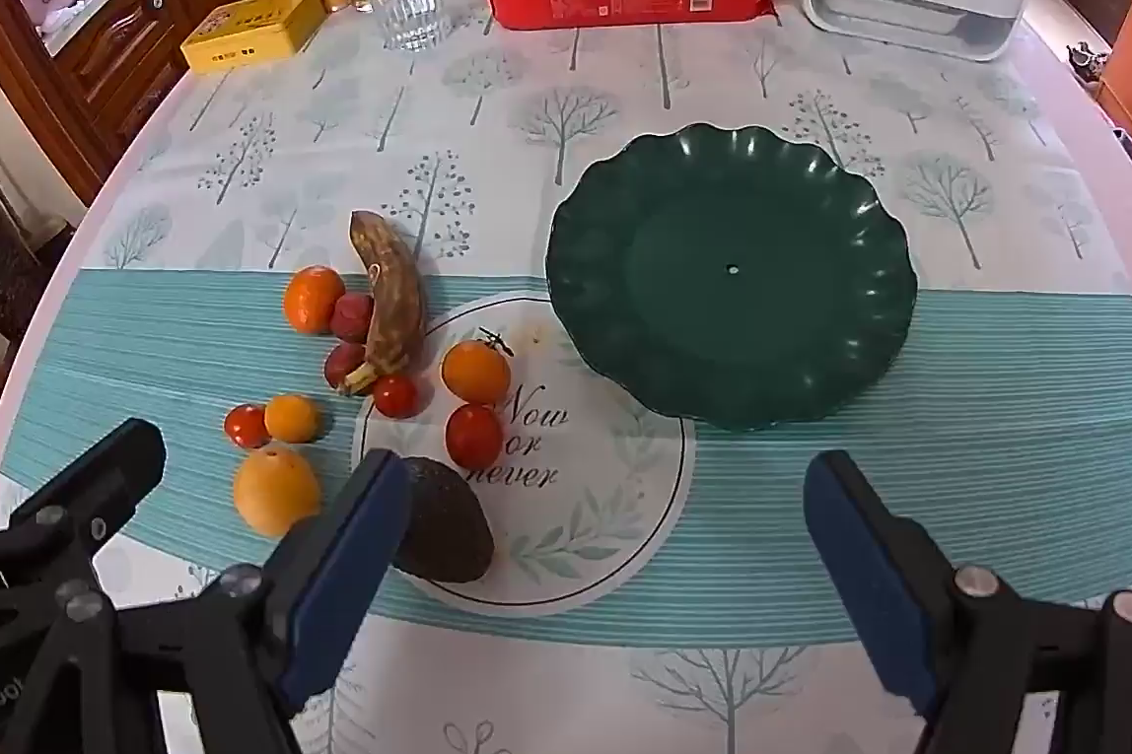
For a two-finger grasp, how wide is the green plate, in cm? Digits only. 24.0
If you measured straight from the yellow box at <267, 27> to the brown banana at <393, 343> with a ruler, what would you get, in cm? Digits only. 50.1
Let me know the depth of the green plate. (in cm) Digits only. 38.9
